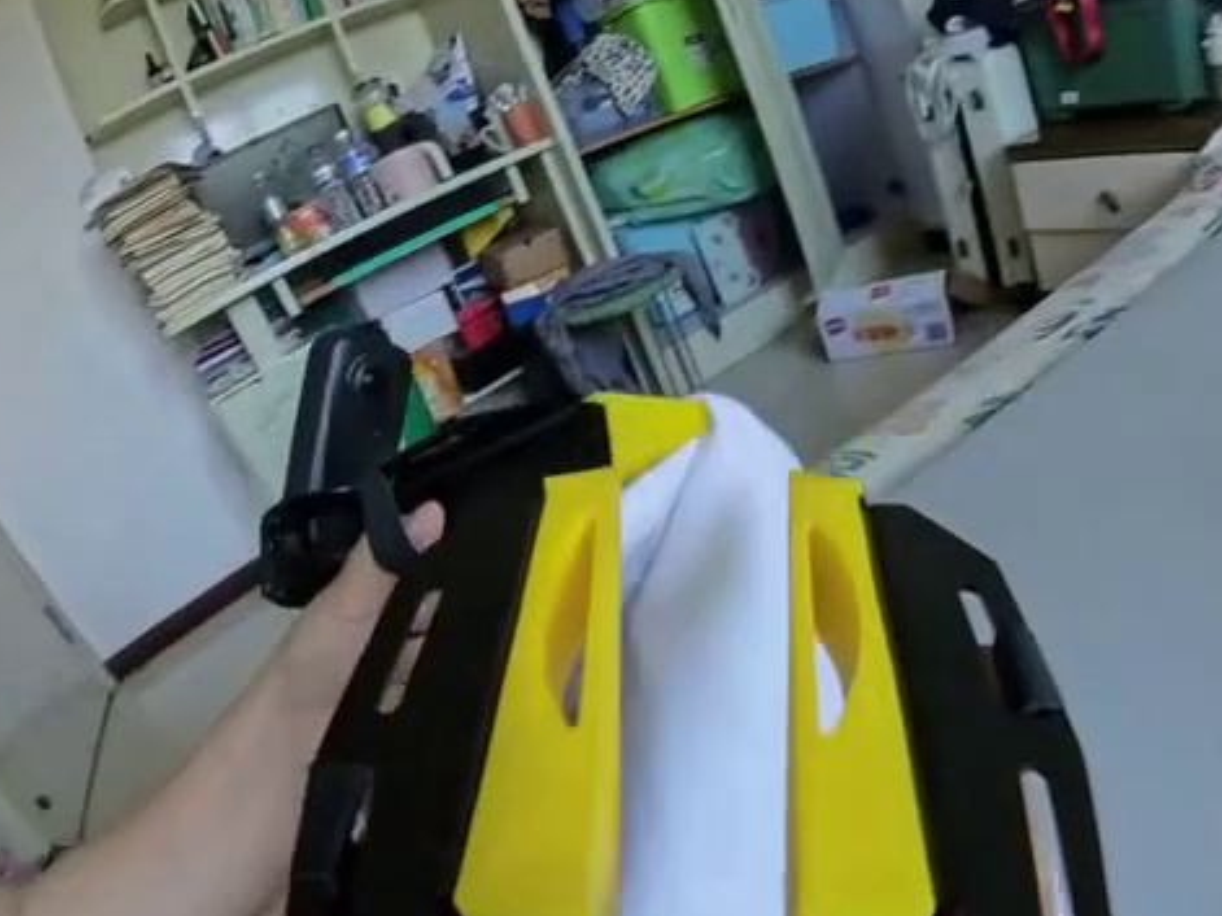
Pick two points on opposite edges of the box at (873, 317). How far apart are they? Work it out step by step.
Real size ≈ 56.4 cm
Edge pixels: (817, 325), (948, 307)
Apparent size = √((948 - 817)² + (325 - 307)²) = 132 px
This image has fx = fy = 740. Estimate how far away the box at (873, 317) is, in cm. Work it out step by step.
Distance from the camera = focal length · real size / apparent size = 740 · 56.4 / 132 = 316.2 cm
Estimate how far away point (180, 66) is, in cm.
259.0
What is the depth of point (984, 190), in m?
2.73
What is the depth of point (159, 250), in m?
2.29
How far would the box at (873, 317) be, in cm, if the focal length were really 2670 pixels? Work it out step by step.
Distance from the camera = focal length · real size / apparent size = 2670 · 56.4 / 132 = 1140.8 cm
